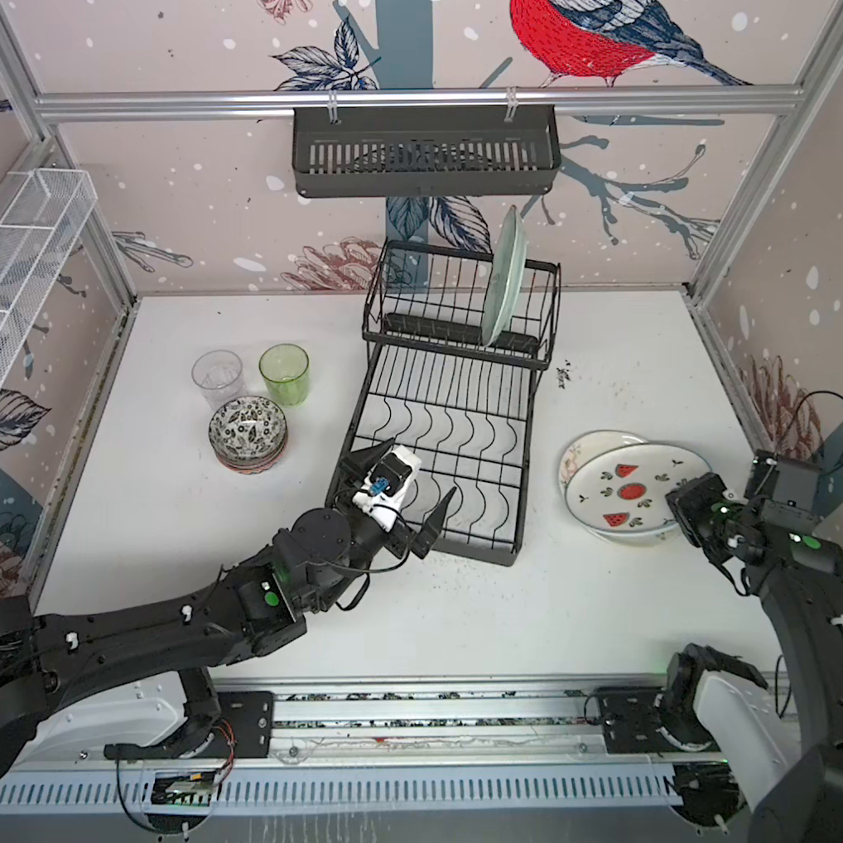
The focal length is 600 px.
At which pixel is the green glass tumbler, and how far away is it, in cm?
(286, 379), 99.0 cm
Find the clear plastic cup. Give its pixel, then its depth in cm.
(220, 375), 106.7 cm
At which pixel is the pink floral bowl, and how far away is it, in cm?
(243, 427), 97.4 cm
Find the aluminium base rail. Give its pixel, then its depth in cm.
(267, 749), 72.9 cm
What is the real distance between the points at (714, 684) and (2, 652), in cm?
67.3
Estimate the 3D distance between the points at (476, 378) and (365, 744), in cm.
57.5
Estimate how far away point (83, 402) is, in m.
1.130
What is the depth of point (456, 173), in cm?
107.1
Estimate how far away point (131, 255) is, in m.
1.207
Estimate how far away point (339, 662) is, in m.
0.814
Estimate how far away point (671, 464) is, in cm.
90.4
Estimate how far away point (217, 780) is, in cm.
71.6
